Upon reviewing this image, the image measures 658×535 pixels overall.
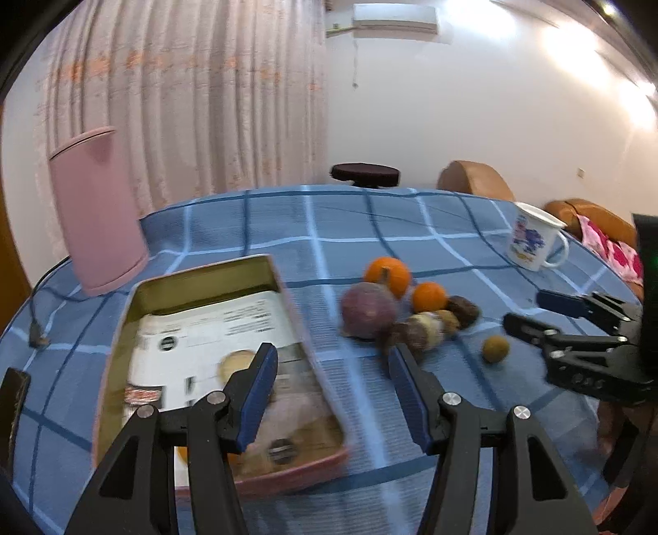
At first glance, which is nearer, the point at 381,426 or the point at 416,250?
the point at 381,426

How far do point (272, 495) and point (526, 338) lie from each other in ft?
0.642

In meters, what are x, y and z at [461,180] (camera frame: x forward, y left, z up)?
(1.313, -0.796, 0.636)

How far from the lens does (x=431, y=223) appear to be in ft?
1.383

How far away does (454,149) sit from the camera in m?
2.034

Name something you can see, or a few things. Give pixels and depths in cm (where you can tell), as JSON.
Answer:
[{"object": "white enamel mug", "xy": [535, 243], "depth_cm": 30.8}, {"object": "single small brown fruit", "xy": [496, 349], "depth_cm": 18.0}, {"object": "pink tin box", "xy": [313, 364]}, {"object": "purple round fruit", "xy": [368, 311], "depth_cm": 18.9}, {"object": "cable", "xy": [39, 329]}, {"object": "tall pink container", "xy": [99, 210]}]

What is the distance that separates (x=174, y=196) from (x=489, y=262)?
4.124 ft

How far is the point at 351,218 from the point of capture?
40.5 cm

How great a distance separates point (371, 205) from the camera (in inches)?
16.54

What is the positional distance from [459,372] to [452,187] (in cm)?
167.3

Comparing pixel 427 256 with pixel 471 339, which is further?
pixel 427 256

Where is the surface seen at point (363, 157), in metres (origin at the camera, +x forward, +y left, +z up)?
(2.357, -0.331, 1.291)

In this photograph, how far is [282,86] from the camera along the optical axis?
4.754 ft

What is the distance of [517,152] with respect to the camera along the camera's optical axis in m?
1.780

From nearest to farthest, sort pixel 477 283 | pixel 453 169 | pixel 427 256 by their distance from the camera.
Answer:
pixel 477 283 → pixel 427 256 → pixel 453 169

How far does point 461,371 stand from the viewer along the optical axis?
7.29 inches

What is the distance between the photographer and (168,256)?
33.2 centimetres

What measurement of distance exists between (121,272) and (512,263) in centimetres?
61.7
